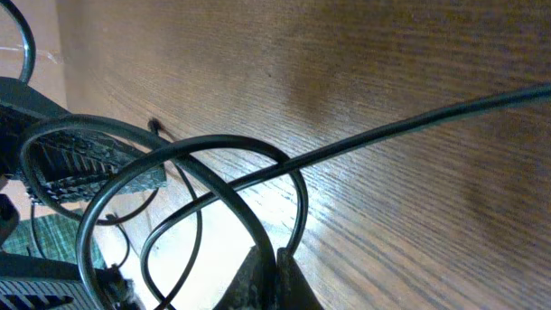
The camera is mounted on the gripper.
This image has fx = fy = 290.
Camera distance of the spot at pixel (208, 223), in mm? 234
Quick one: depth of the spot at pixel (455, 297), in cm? 10.2
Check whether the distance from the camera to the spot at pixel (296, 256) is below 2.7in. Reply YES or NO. NO
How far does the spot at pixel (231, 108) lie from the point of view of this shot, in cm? 18.7
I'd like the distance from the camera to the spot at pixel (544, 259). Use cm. 8.3
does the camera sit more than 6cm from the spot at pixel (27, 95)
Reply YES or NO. YES
